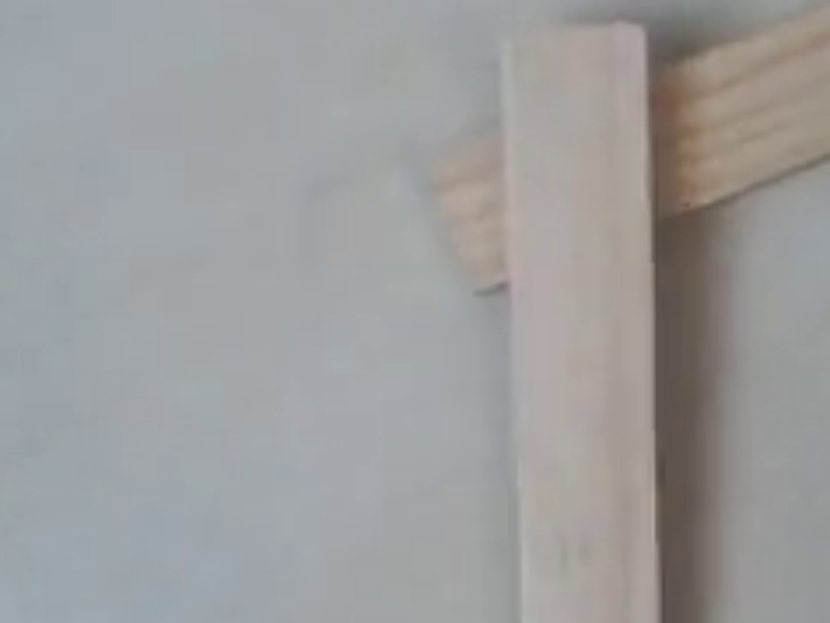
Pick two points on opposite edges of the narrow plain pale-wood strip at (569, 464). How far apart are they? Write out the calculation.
Real span ≈ 1.6 cm
Edges: (521, 466), (654, 463)
Span in pixels = √((654 − 521)² + (466 − 463)²) = 133 px
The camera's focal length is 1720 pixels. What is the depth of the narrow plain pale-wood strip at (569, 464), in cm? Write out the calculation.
Depth = focal length × real span / span in pixels = 1720 × 1.6 / 133 = 20.7 cm
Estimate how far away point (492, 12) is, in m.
0.22
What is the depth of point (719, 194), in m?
0.21
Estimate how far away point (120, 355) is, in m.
0.22
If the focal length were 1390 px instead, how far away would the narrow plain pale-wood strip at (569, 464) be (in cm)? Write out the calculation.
Depth = focal length × real span / span in pixels = 1390 × 1.6 / 133 = 16.7 cm
